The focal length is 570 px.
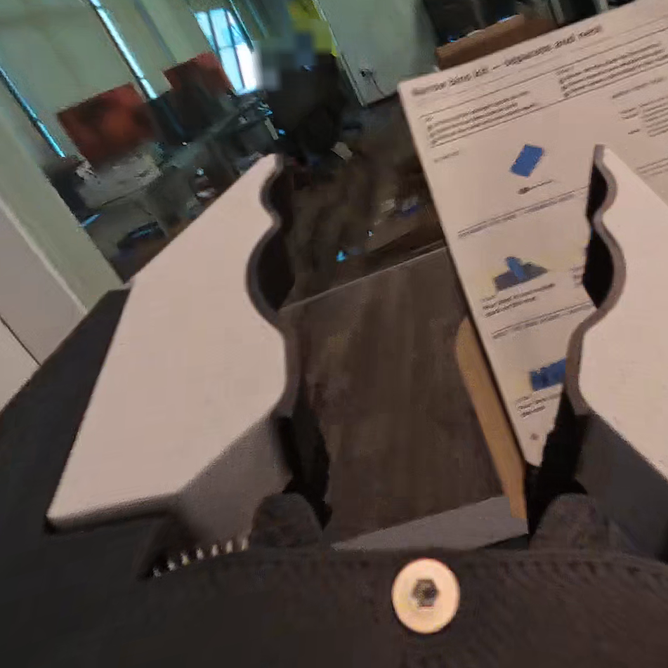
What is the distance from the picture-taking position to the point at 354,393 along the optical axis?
2.414 metres

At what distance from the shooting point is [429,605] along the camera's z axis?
0.059 m

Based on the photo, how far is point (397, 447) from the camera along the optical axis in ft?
6.765

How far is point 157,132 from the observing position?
4053mm

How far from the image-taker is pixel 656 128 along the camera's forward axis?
432 mm

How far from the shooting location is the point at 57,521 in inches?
2.87

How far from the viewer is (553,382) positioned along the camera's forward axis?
1.718 ft

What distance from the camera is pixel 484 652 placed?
0.053 meters
